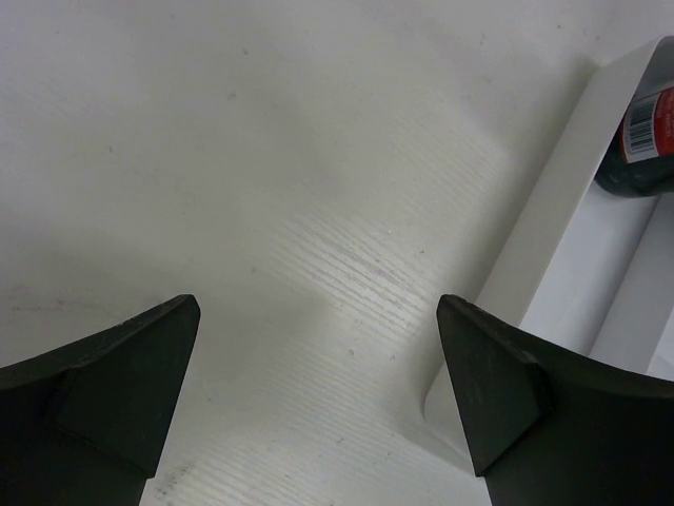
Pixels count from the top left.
From this vantage point, how far off is pixel (570, 473)? Tell me briefly.
The distance between the lens and pixel (570, 473) is 6.9 centimetres.
the depth at pixel (496, 129)? Tell me briefly.
Pixel (496, 129) appears at a camera distance of 25.0 centimetres.
What's the camera's distance to pixel (19, 75)? Tell me briefly.
Pixel (19, 75) sits 17.8 centimetres from the camera.
How do pixel (197, 412) and pixel (572, 256) compare, which is closer to the camera? Tell me briefly.
Of pixel (197, 412) and pixel (572, 256), nearest the camera position is pixel (197, 412).
How far into the scene is pixel (621, 372), counting from the camera? Tell me briefly.
Along the camera's viewing axis, pixel (621, 372) is 7.5 centimetres out.
Distance of pixel (570, 473) relative to pixel (608, 316)? Tell me briefly.
The Euclidean distance from pixel (608, 316) to pixel (570, 473) measures 24.1 centimetres.
is pixel (608, 316) closer than 47 centimetres to the camera
True or false?
True
How far is pixel (621, 372) located from pixel (496, 129)? Tell me briefly.
Going straight from pixel (621, 372) to pixel (496, 129) covers 20.8 centimetres.
